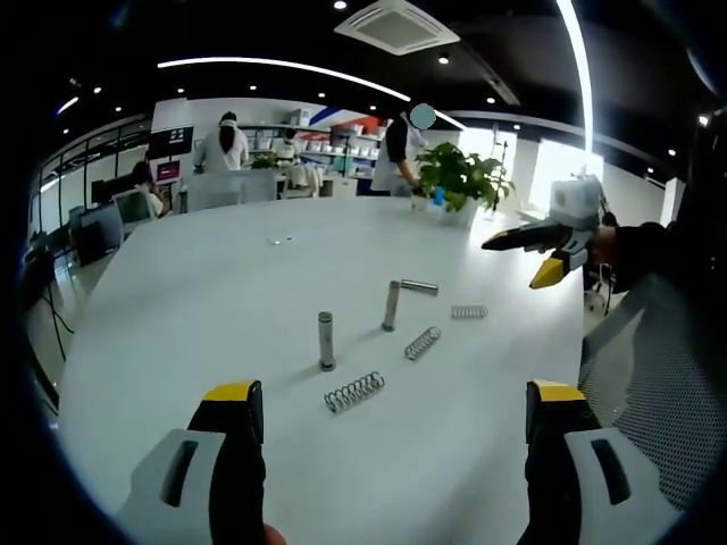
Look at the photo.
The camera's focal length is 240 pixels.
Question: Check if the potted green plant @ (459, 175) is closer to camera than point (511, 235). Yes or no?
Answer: no

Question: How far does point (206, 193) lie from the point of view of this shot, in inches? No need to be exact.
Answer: 33

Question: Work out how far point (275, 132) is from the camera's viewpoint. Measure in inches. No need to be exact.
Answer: 134

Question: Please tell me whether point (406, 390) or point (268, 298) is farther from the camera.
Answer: point (268, 298)

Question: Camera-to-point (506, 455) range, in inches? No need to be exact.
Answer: 5

